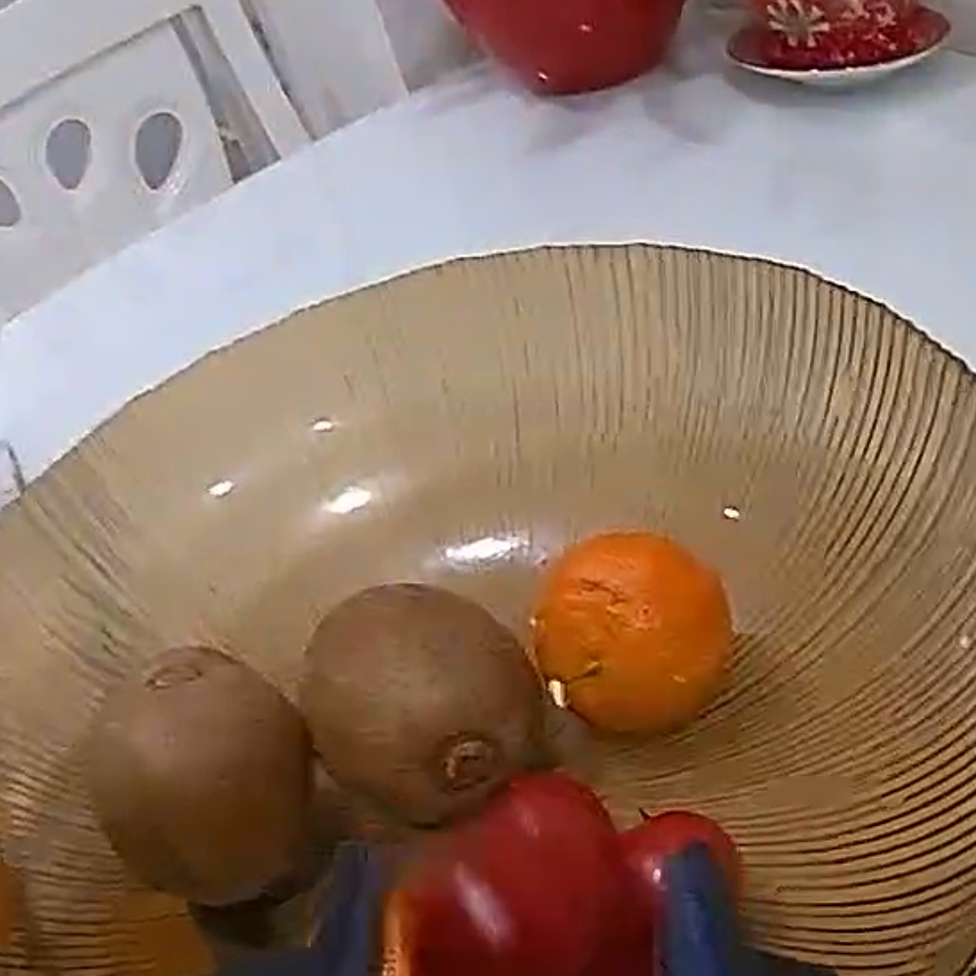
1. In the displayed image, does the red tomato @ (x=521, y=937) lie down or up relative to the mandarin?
Down
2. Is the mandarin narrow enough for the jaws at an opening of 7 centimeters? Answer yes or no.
Yes
